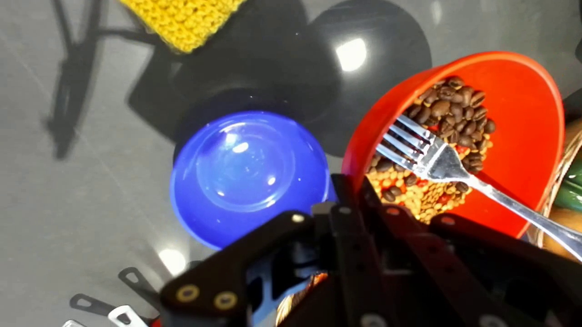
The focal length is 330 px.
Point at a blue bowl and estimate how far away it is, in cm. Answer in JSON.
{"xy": [251, 171], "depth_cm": 33.3}
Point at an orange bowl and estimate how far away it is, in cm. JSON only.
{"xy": [522, 102], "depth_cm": 18.8}
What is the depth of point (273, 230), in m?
0.113
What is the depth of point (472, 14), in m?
0.328
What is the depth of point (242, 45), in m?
0.288
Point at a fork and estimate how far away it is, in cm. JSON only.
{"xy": [431, 159], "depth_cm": 19.0}
